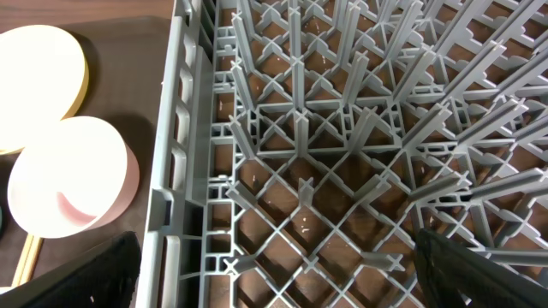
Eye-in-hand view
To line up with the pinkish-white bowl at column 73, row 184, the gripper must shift left.
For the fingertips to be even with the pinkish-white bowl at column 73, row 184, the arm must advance 0.189 m.
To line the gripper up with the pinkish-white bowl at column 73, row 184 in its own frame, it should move 0.220 m to the left and 0.087 m down.
